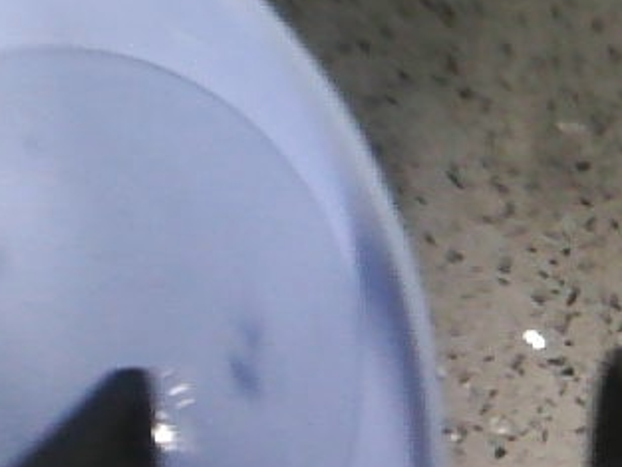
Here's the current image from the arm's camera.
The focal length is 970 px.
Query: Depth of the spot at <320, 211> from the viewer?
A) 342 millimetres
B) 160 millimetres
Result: B) 160 millimetres
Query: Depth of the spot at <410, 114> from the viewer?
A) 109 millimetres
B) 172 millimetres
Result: B) 172 millimetres
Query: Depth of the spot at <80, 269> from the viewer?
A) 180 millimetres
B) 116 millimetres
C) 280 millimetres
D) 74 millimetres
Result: A) 180 millimetres
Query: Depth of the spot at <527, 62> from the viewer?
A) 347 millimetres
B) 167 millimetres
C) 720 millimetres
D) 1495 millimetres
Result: B) 167 millimetres
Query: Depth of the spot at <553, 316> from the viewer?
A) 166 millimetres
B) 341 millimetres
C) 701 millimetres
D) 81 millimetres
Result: A) 166 millimetres
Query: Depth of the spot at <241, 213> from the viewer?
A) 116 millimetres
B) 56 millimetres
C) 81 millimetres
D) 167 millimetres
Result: D) 167 millimetres
